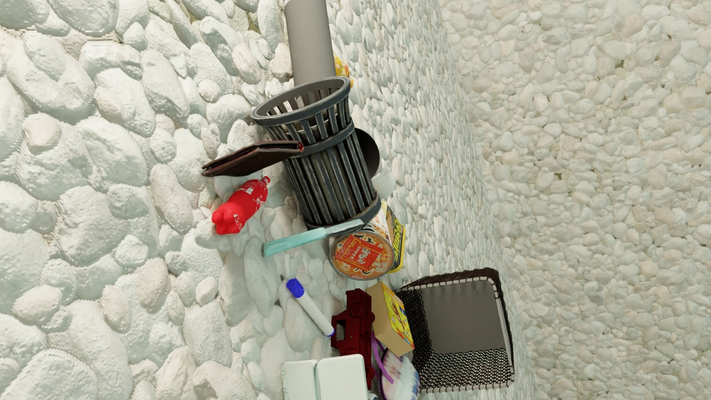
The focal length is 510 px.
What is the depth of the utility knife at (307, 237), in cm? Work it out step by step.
Opposite edges: (262, 251), (361, 219)
Real size across the view ≈ 16.2 cm
Size in pixels = √((361 − 262)² + (251 − 219)²) = 104 px
Depth = focal length × real size / size in pixels = 510 × 16.2 / 104 = 79.4 cm
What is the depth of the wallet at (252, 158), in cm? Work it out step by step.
Opposite edges: (206, 176), (293, 140)
Real size across the view ≈ 13.1 cm
Size in pixels = √((293 − 206)² + (176 − 140)²) = 94 px
Depth = focal length × real size / size in pixels = 510 × 13.1 / 94 = 71.1 cm
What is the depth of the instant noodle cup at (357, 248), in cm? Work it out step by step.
Opposite edges: (331, 263), (387, 226)
Real size across the view ≈ 13.3 cm
Size in pixels = √((387 − 331)² + (263 − 226)²) = 67 px
Depth = focal length × real size / size in pixels = 510 × 13.3 / 67 = 101.2 cm
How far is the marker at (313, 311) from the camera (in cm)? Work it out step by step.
Opposite edges: (289, 279), (331, 336)
Real size across the view ≈ 11.9 cm
Size in pixels = √((331 − 289)² + (336 − 279)²) = 71 px
Depth = focal length × real size / size in pixels = 510 × 11.9 / 71 = 85.5 cm
